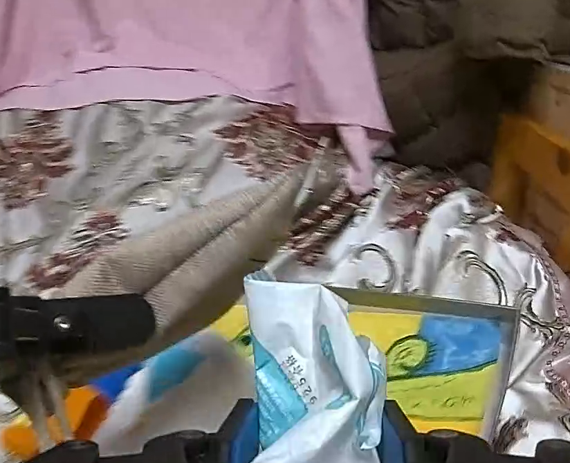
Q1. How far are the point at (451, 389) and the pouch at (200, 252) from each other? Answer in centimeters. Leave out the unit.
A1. 23.5

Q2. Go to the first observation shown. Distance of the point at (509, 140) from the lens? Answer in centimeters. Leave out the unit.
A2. 58.1

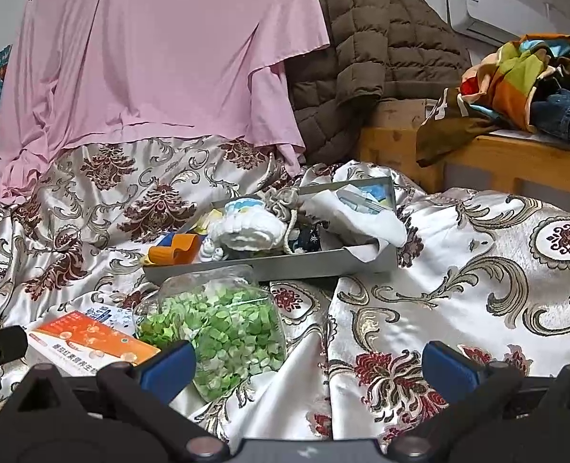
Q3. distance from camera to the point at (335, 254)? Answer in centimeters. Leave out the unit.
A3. 39.0

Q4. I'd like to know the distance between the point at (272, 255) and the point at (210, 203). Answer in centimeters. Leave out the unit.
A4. 36.0

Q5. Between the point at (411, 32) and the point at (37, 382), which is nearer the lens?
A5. point at (37, 382)

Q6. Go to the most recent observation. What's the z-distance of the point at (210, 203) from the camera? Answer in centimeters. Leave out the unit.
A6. 74.9

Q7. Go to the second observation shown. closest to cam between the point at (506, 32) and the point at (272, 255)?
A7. point at (272, 255)

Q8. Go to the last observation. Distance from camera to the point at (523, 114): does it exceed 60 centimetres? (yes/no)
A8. No.

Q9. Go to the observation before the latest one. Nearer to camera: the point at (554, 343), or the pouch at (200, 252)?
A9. pouch at (200, 252)

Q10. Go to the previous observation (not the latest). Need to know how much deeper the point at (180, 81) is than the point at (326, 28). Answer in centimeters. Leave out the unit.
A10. 10.7

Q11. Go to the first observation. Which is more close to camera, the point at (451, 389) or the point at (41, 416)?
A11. point at (41, 416)

